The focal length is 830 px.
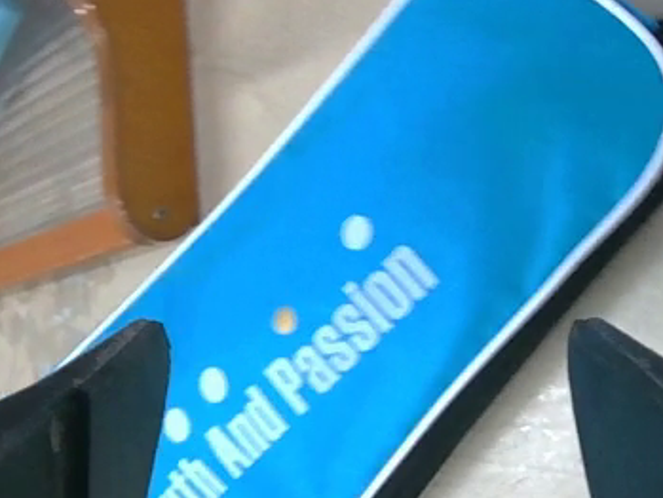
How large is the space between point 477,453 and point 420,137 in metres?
0.101

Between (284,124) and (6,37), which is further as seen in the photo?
(6,37)

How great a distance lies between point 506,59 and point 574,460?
0.117 metres

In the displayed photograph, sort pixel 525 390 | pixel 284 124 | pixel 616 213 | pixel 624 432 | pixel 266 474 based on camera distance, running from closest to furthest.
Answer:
1. pixel 624 432
2. pixel 616 213
3. pixel 525 390
4. pixel 266 474
5. pixel 284 124

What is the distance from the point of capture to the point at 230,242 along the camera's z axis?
0.293m

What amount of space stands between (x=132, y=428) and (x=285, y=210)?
0.149m

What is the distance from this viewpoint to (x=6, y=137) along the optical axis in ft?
1.581

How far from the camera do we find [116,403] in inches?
4.91

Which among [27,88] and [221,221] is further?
[27,88]

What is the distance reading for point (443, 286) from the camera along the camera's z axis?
0.773ft

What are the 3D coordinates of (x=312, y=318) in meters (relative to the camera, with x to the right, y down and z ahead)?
(-0.006, 0.022, 0.260)

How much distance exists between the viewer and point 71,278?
43.1cm

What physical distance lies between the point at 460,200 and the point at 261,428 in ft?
0.341

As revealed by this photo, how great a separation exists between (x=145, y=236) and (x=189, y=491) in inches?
4.14

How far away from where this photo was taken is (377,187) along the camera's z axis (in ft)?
0.815

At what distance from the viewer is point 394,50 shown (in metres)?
0.254

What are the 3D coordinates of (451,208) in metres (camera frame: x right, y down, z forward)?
(0.034, -0.012, 0.233)

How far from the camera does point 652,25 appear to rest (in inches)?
8.14

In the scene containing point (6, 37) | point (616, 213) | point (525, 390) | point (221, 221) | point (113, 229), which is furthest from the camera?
point (6, 37)

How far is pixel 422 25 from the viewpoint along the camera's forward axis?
0.247 metres

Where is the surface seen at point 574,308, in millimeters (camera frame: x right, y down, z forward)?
(72, 18, 241)

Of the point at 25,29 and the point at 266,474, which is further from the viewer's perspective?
the point at 25,29
